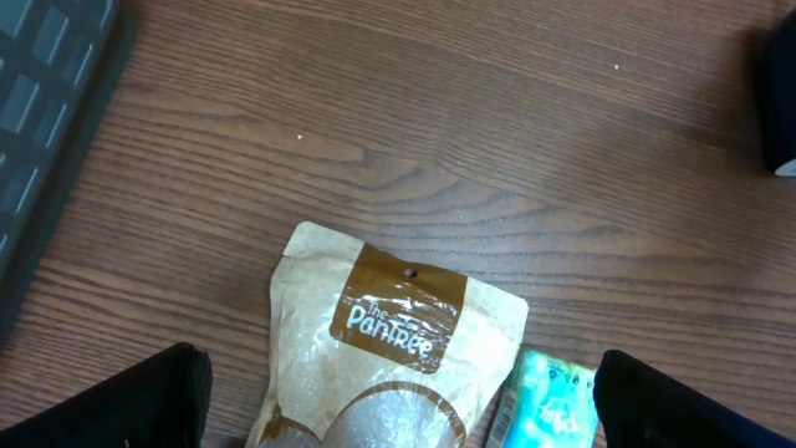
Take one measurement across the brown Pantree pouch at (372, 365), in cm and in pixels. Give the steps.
Real size ≈ 13.3 cm
Endpoints: (272, 332), (487, 404)
Apparent size = √((487 - 272)² + (404 - 332)²) = 227 px
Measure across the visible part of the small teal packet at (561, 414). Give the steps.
Real size ≈ 5.5 cm
Endpoints: (502, 396), (595, 425)
Apparent size = √((595 - 502)² + (425 - 396)²) = 97 px
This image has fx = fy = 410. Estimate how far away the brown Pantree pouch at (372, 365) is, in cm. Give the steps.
Depth = focal length × real size / apparent size = 410 × 13.3 / 227 = 24.0 cm
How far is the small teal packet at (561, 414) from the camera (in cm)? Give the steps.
Depth = focal length × real size / apparent size = 410 × 5.5 / 97 = 23.2 cm
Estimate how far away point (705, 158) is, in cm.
29.7
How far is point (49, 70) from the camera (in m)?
0.195
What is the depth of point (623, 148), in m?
0.292
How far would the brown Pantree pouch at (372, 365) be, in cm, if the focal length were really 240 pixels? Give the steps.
Depth = focal length × real size / apparent size = 240 × 13.3 / 227 = 14.1 cm
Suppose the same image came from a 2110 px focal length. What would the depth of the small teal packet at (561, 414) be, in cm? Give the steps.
Depth = focal length × real size / apparent size = 2110 × 5.5 / 97 = 119.6 cm
